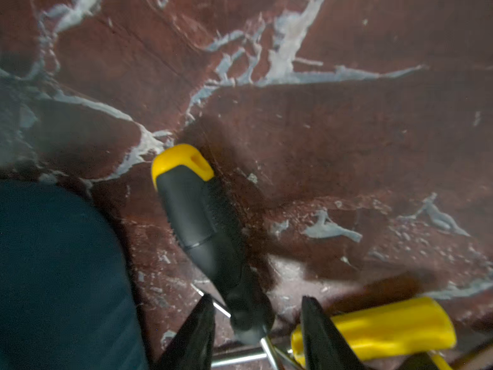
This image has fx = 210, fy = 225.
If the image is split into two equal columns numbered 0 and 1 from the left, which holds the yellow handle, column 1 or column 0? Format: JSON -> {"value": "column 1"}
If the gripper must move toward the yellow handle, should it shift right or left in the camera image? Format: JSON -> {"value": "right"}
